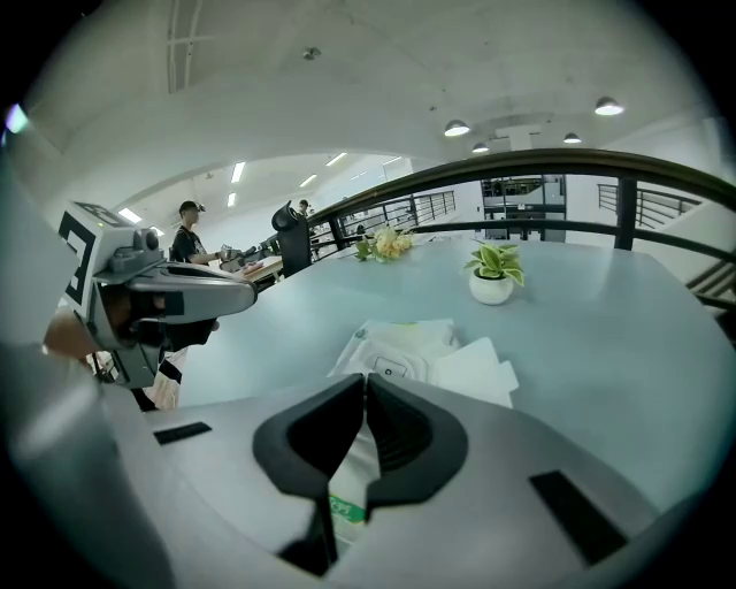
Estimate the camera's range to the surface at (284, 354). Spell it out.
Twenty-four centimetres
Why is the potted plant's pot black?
The potted plant's pot is actually white, not black.
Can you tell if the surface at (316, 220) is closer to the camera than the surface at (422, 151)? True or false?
True
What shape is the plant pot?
Rounded, like a bowl
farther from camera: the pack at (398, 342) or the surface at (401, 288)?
The surface at (401, 288)
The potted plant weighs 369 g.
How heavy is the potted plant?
369 g
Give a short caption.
Grippers over a table with wipes and plants
